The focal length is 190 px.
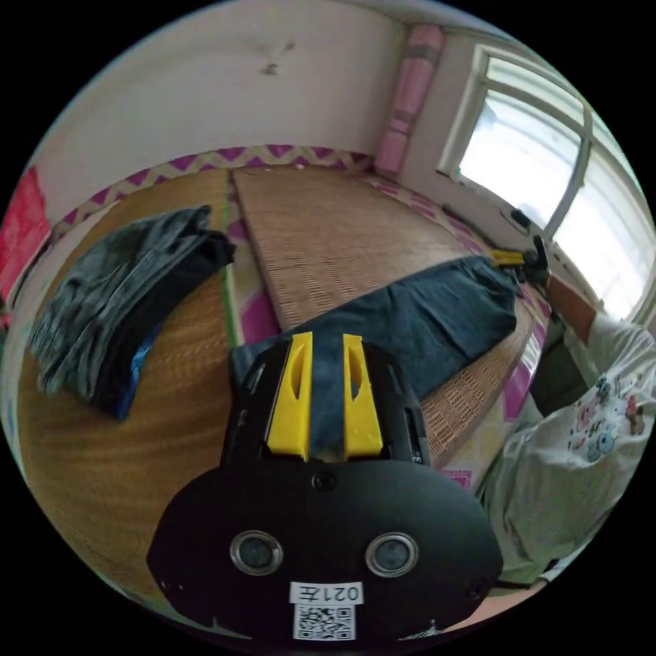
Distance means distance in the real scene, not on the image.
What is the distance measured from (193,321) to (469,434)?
515 millimetres

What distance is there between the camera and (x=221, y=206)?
1.892 ft

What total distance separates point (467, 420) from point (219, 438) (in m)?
0.389

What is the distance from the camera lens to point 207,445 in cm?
18.4

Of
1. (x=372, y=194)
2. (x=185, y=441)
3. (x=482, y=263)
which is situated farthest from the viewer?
(x=372, y=194)

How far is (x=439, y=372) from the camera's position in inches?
12.39

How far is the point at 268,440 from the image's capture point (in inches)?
2.47

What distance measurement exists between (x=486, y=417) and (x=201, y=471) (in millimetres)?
475

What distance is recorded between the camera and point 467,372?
0.340 meters

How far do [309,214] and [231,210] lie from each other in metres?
0.296

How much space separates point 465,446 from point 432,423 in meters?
0.089

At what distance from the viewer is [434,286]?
461mm

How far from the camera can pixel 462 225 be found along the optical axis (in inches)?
42.02

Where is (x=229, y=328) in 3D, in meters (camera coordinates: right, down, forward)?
(-0.161, -0.009, 0.283)

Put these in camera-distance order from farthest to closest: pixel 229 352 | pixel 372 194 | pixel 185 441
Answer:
1. pixel 372 194
2. pixel 229 352
3. pixel 185 441

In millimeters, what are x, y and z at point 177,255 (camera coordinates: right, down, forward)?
(-252, -128, 241)

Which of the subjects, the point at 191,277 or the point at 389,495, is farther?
the point at 191,277

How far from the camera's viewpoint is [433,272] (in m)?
0.503

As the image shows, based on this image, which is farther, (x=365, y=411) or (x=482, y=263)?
(x=482, y=263)

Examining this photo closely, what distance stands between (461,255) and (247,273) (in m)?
0.811

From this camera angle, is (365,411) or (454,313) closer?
(365,411)

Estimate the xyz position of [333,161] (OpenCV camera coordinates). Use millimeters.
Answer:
(15, -1658, 1426)

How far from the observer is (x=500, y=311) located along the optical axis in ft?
1.537
